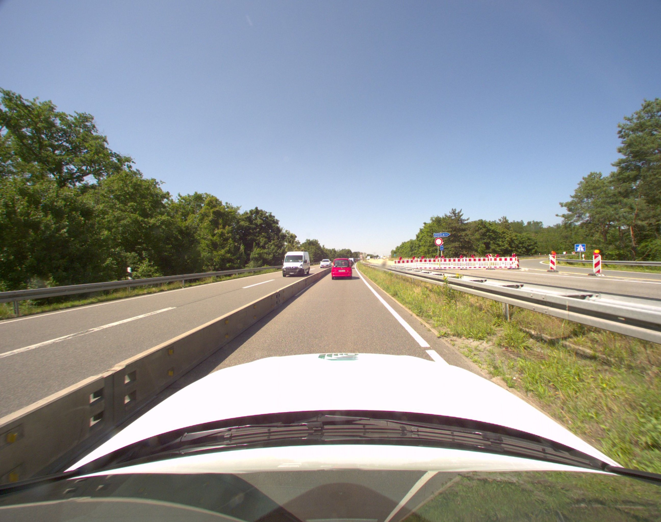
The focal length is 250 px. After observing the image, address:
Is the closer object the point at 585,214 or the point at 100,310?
the point at 100,310

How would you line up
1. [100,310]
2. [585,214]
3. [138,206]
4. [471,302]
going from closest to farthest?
[471,302], [100,310], [138,206], [585,214]

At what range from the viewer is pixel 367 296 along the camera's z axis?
1039cm

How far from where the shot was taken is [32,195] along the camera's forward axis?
1165cm

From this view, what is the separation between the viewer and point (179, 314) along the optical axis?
23.9 feet

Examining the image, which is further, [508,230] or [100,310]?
[508,230]

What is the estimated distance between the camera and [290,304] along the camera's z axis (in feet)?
28.0

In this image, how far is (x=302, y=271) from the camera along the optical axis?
79.7 ft

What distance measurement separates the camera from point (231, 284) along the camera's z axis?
1711 cm

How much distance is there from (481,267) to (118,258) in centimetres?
2891

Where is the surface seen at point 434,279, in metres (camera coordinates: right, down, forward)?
(3.24, 0.64, 8.10)

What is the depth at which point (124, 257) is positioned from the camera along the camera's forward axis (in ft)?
60.5

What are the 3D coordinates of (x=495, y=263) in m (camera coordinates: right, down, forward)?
(15.29, 0.41, 23.63)

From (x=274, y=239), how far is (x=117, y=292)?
37.7 m

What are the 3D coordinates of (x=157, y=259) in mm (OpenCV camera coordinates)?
(-16305, -7, 22704)

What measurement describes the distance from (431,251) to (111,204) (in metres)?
57.0

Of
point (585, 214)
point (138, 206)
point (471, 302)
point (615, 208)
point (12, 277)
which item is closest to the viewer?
point (471, 302)

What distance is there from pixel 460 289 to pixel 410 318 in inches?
55.9

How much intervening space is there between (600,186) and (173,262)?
5813 cm

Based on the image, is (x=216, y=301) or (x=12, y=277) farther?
(x=12, y=277)

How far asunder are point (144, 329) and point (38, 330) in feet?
8.27

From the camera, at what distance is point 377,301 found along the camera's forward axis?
8.93 metres

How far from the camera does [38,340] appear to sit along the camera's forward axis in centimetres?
504
